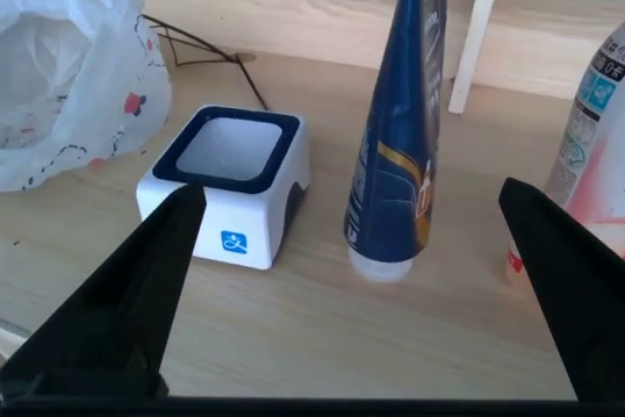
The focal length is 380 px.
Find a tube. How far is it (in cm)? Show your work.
Location: (397, 138)
Endpoints: (363, 134), (438, 143)
Apparent size = √((438 − 363)² + (143 − 134)²) = 76 px
True size ≈ 3.8 cm
Distance = focal length × true size ÷ apparent size = 380 × 3.8 ÷ 76 = 19.0 cm
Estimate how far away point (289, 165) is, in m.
0.28
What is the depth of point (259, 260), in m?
0.26
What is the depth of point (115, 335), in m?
0.07
